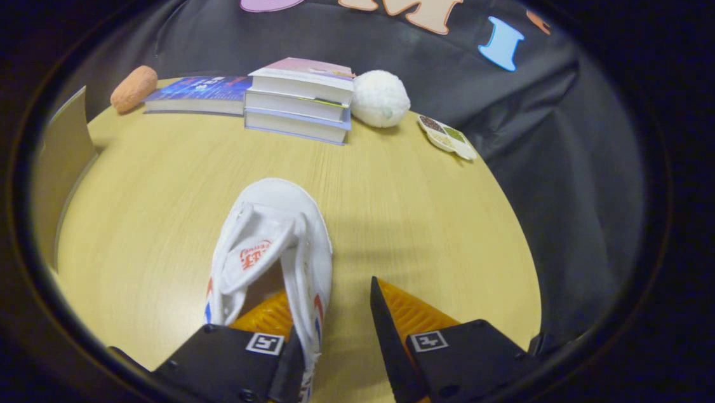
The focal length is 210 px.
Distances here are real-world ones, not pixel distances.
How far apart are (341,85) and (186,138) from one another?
0.260m

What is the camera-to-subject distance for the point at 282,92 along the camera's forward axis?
0.835ft

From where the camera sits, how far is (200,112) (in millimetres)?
268

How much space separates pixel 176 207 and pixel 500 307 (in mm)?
409

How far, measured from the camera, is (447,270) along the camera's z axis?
8.26 inches

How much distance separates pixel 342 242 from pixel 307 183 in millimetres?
94

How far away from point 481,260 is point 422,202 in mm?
128

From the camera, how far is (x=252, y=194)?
16.4 centimetres

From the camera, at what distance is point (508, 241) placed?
0.293 metres

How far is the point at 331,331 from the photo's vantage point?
132 millimetres

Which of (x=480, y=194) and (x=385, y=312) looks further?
(x=480, y=194)

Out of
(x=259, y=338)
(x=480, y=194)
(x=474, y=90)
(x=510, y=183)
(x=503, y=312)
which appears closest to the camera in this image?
(x=259, y=338)

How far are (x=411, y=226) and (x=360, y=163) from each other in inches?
5.15

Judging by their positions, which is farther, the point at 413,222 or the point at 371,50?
the point at 371,50

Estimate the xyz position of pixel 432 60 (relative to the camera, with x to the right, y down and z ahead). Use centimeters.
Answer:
(24.3, -50.1, 47.1)

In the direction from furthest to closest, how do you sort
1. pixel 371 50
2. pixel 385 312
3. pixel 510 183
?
pixel 510 183, pixel 371 50, pixel 385 312

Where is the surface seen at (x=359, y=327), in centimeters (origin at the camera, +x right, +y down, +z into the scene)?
(0.3, 11.7, 14.0)

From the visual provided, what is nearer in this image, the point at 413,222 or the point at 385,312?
the point at 385,312

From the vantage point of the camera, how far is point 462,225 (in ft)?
0.909

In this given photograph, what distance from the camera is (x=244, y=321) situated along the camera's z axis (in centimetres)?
7.9

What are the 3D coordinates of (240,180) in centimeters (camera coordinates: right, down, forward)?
(-13.3, -2.9, 21.1)

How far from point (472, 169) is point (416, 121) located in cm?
21.4

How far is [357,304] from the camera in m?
0.156
